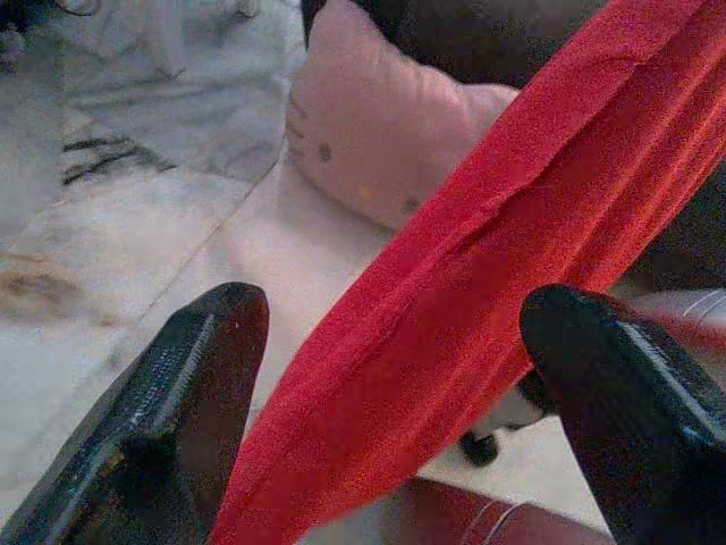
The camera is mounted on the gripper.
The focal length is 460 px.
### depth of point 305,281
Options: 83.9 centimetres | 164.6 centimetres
83.9 centimetres

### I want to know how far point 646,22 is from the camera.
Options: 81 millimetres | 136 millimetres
136 millimetres

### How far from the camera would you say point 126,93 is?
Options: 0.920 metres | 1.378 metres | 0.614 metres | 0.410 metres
0.920 metres

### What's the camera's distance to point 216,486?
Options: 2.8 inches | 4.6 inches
2.8 inches

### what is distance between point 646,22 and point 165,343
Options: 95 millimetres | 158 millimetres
158 millimetres

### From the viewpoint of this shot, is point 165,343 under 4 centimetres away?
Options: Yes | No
No

